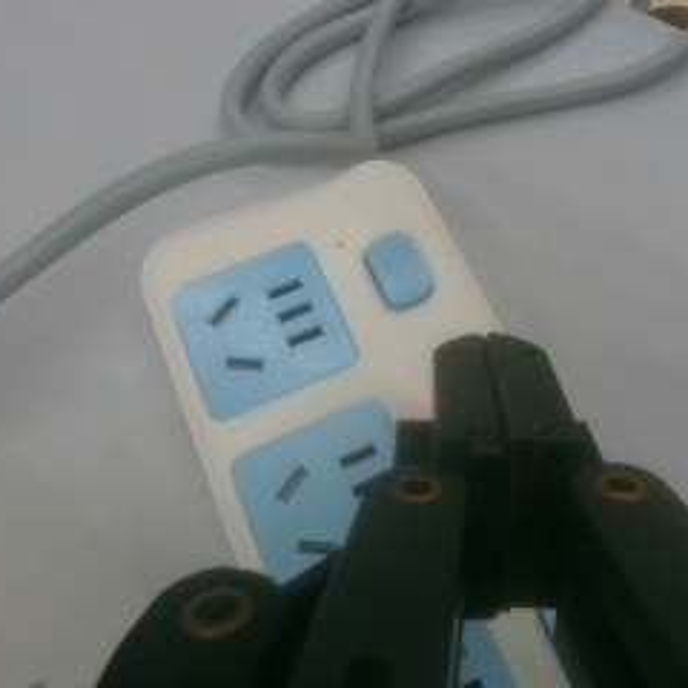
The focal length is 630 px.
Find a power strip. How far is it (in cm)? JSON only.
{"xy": [313, 290], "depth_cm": 14.2}
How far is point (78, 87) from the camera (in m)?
0.20
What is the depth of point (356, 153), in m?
0.15
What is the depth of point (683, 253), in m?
0.18
